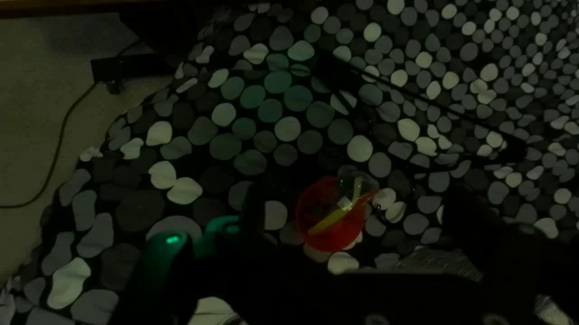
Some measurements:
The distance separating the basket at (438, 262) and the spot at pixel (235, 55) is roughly 49 centimeters.
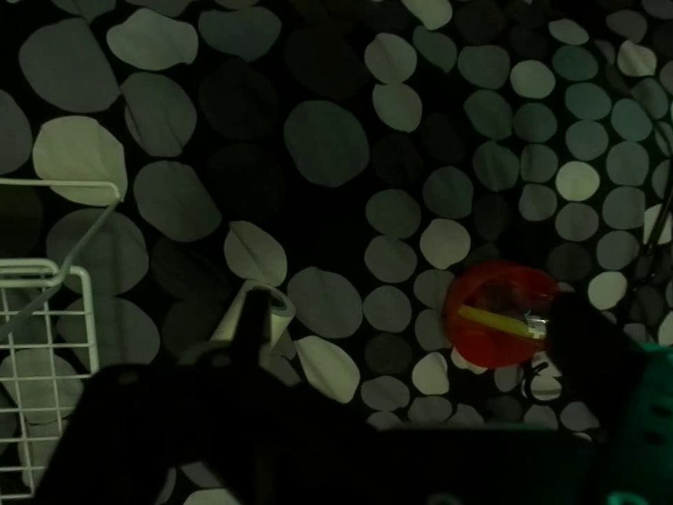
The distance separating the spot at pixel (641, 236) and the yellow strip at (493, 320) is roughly 18 centimeters.
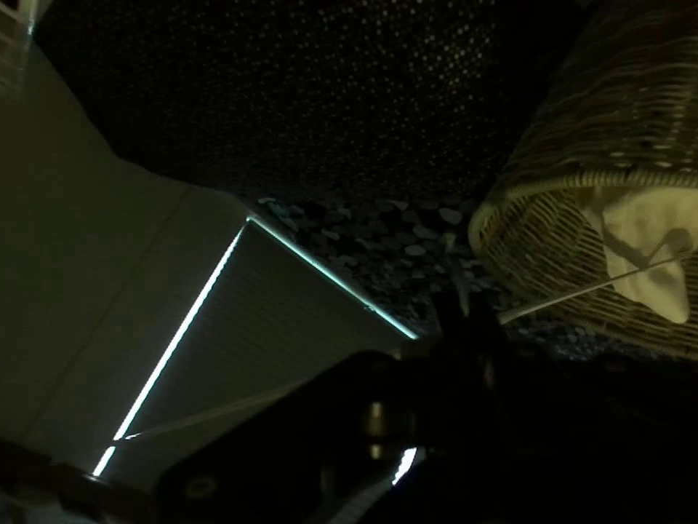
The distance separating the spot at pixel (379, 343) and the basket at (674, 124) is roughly 123 centimeters.
